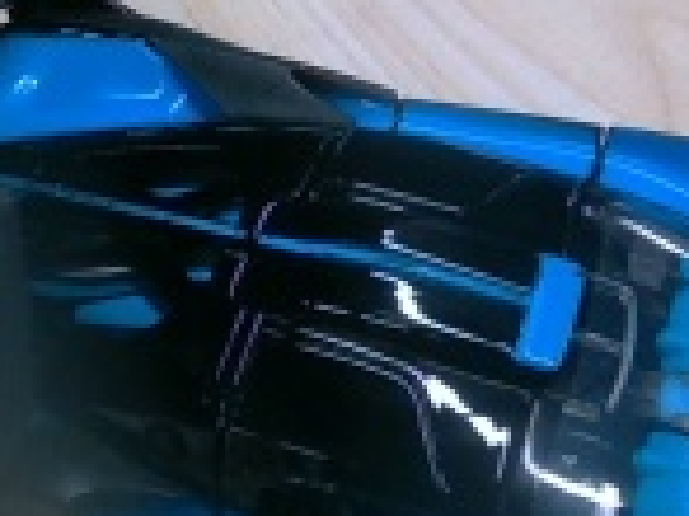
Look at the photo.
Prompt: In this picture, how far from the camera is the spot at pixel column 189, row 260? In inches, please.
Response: 4.0

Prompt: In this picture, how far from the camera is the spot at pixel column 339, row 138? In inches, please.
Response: 4.2

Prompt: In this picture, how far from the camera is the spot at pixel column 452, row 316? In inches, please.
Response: 3.6

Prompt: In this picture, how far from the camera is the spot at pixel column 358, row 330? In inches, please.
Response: 3.7

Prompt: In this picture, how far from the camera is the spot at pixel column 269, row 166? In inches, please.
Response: 4.2

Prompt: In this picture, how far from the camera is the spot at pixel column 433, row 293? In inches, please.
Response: 3.7

